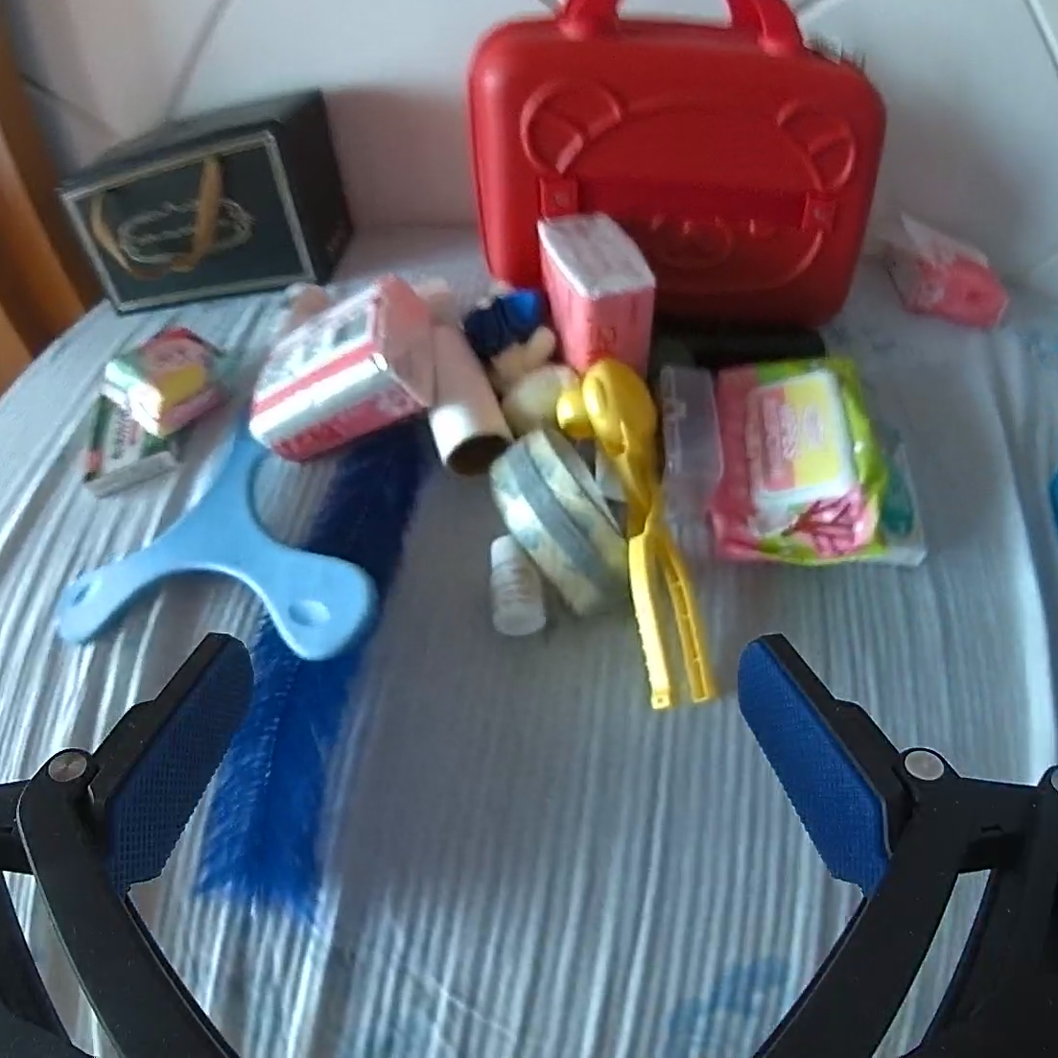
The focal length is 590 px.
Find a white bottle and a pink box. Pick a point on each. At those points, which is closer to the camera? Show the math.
White bottle: pixel (515, 579), depth ≈ 30.3 cm
Pink box: pixel (344, 376), depth ≈ 33.7 cm
Comparison: 30.3 < 33.7
Closer to the camera: white bottle
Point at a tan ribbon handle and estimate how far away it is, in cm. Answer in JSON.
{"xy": [211, 180], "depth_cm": 44.5}
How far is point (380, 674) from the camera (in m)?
0.298
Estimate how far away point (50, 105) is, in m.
0.480
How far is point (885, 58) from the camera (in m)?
0.366
